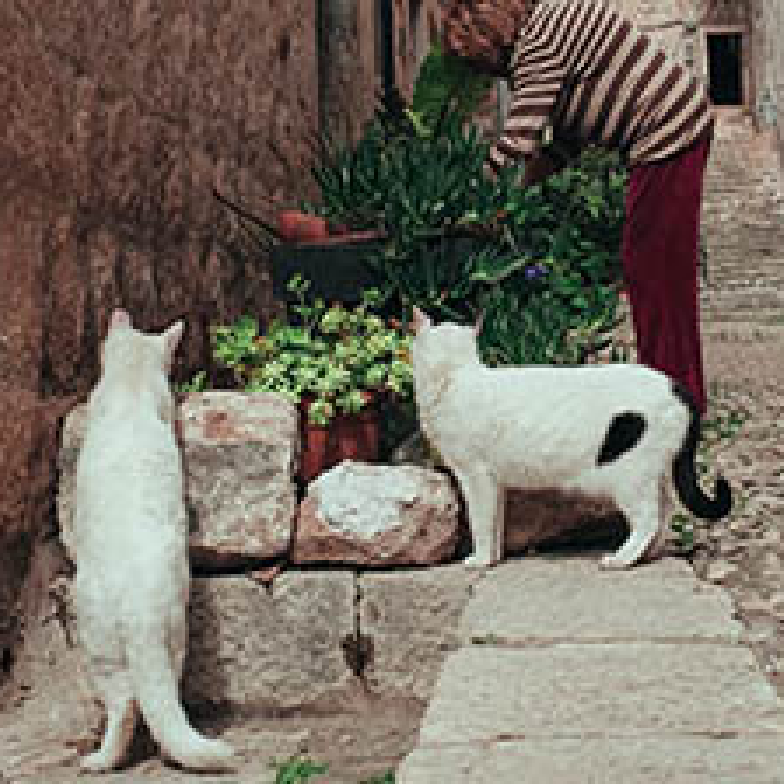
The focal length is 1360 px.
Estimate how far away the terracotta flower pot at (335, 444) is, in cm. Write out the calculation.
Endpoints: (299, 444), (380, 444)
Actual size ~ 18.4 cm
Apparent size = 380 - 299 = 81 px
Distance from the camera = focal length * actual size / apparent size = 1360 * 18.4 / 81 = 308.9 cm
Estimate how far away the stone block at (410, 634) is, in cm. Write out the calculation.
Endpoints: (423, 570), (423, 704)
Actual size ~ 27.0 cm
Apparent size = 704 - 570 = 134 px
Distance from the camera = focal length * actual size / apparent size = 1360 * 27.0 / 134 = 274.0 cm
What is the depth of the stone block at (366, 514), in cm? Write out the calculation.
Endpoints: (296, 513), (461, 522)
Actual size ~ 33.9 cm
Apparent size = sqrt((461 - 296)**2 + (522 - 513)**2) = 165 px
Distance from the camera = focal length * actual size / apparent size = 1360 * 33.9 / 165 = 279.4 cm
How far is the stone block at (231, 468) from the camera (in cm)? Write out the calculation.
Endpoints: (235, 390), (252, 567)
Actual size ~ 36.3 cm
Apparent size = sqrt((252 - 235)**2 + (567 - 390)**2) = 178 px
Distance from the camera = focal length * actual size / apparent size = 1360 * 36.3 / 178 = 277.3 cm
